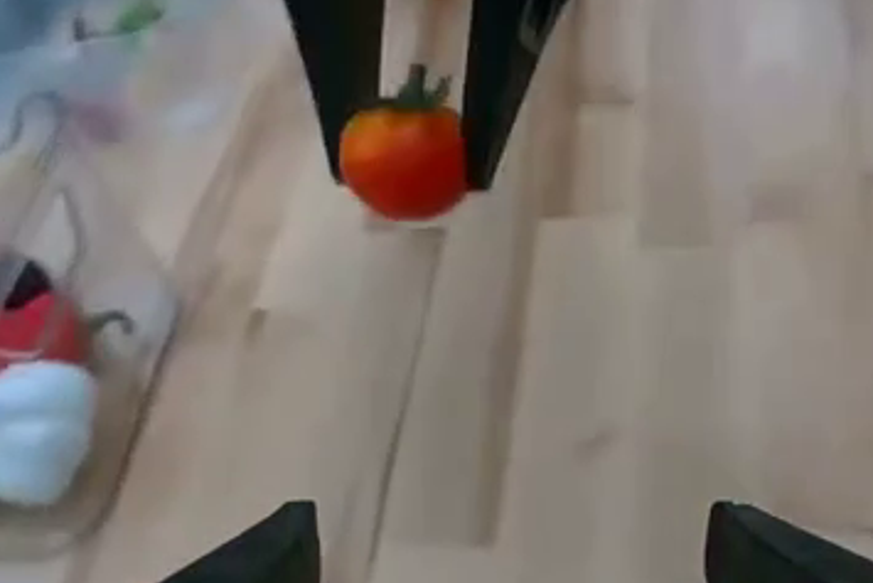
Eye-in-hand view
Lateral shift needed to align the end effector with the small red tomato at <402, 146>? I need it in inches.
left: 0.8 inches
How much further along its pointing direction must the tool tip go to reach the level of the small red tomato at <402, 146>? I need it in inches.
around 3.7 inches
